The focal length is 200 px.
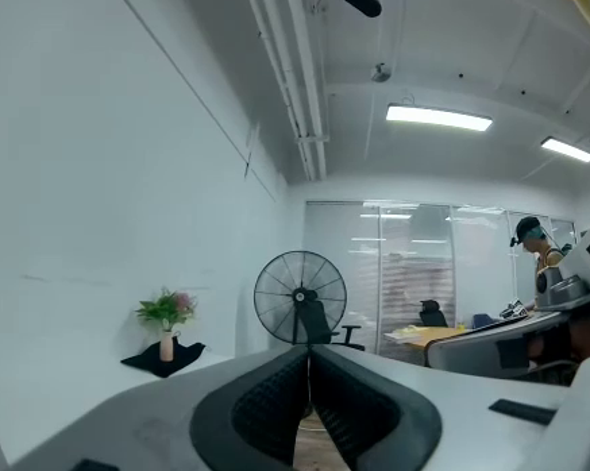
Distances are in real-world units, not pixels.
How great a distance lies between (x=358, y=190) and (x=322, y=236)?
846mm

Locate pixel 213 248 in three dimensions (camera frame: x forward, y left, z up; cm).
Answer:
(128.5, 52.7, -8.5)

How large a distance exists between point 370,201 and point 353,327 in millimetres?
1695

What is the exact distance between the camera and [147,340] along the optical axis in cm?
73.5

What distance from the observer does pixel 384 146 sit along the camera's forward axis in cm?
289.6

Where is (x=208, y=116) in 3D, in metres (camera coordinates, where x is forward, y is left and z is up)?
(1.136, 0.537, 0.741)

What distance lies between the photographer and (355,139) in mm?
3007

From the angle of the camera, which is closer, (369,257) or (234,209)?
(234,209)

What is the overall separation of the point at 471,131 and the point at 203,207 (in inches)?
164.80

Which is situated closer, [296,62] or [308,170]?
[296,62]

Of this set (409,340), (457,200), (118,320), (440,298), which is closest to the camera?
(118,320)

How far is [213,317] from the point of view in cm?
125.9

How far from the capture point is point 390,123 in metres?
2.80

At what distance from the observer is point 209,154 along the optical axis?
47.01 inches

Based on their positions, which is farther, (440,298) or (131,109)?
(440,298)

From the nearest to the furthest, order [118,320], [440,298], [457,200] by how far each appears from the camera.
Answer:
[118,320] < [440,298] < [457,200]

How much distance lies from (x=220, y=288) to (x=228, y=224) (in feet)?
1.50

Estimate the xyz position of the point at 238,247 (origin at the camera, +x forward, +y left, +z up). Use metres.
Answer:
(1.612, 0.455, -0.096)

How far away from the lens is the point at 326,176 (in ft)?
9.56

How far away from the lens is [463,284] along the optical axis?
88.50 inches

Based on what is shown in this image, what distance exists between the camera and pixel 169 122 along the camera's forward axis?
0.84m

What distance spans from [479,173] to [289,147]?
307.3 centimetres

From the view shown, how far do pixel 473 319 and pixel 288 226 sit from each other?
2822mm
